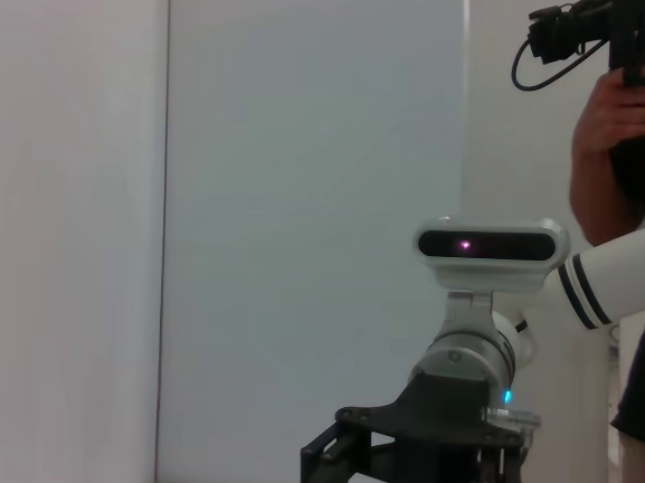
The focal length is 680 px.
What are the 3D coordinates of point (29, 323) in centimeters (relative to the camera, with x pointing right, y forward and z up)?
(-26.4, 61.5, -7.4)

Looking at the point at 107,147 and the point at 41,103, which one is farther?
the point at 107,147

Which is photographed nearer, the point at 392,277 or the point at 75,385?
the point at 75,385

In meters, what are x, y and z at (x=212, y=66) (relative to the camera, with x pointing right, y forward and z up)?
(-0.143, 0.892, 0.228)

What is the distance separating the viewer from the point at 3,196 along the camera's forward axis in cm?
58.4

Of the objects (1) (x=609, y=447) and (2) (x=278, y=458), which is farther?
(1) (x=609, y=447)

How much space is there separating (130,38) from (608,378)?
3.980 feet

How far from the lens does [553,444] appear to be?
1.497 metres

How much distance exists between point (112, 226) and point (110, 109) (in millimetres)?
129

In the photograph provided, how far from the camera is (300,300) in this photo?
85.0 cm

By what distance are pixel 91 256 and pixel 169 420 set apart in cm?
28.3

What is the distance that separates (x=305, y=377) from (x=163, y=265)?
0.776 feet

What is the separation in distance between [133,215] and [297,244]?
0.662 feet

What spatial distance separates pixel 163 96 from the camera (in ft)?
2.904

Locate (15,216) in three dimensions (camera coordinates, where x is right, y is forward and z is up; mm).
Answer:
(-269, 598, 22)

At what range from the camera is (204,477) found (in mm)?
869

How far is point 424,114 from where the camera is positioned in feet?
2.687

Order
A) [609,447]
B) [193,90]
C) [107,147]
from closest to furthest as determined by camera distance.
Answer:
[107,147]
[193,90]
[609,447]

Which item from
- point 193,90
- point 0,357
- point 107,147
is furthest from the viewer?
point 193,90

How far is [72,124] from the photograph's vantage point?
26.66 inches

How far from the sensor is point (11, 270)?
0.593 metres

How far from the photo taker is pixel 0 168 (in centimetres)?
58.2

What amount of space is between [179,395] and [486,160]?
1.000m
